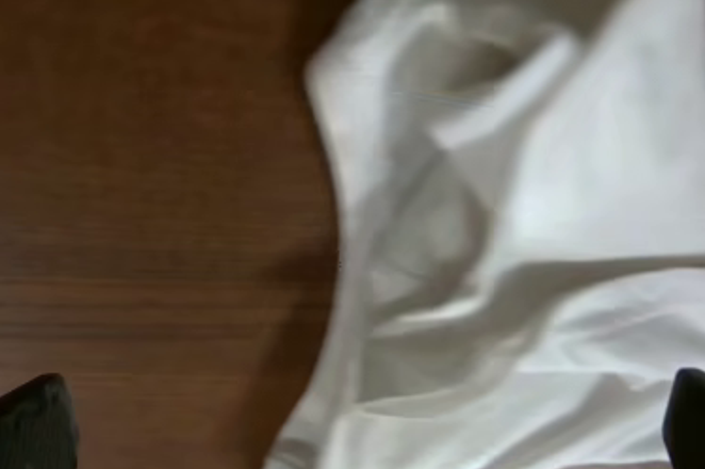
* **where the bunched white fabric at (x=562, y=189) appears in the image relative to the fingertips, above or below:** above
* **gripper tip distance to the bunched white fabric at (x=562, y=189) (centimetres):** 12.8
